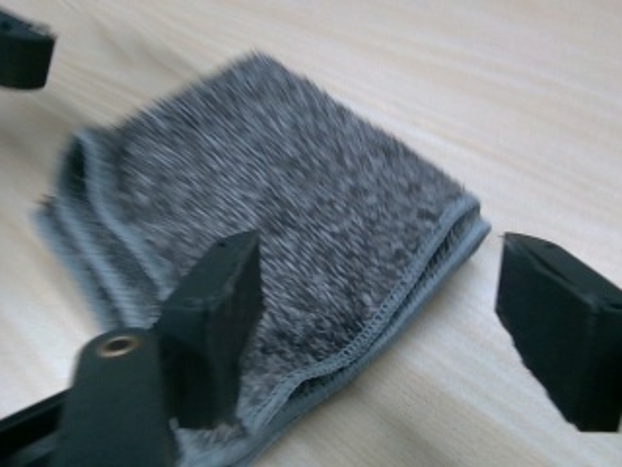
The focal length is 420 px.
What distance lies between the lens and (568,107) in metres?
0.205

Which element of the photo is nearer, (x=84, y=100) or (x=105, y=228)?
(x=105, y=228)

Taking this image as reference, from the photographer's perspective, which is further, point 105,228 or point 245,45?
point 245,45

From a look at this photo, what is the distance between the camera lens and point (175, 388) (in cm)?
7.0

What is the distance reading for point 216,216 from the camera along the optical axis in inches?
7.29

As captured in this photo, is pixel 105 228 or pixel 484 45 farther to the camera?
pixel 484 45

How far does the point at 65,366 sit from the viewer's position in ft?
0.552

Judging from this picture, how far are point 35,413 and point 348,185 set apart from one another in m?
0.139

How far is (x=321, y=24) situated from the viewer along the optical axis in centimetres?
26.6

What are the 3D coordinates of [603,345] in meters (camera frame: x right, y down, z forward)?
(0.048, 0.018, 0.066)

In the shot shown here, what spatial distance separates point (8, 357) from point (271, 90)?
0.532ft

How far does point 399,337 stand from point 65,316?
0.445 feet

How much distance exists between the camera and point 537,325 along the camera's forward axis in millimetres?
81

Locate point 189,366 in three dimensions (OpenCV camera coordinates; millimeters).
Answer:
(-19, 21, 70)

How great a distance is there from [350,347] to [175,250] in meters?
0.084

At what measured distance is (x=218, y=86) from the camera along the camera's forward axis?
22.3 cm

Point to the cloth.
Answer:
[263, 234]

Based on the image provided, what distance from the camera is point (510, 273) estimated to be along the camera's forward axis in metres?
0.091
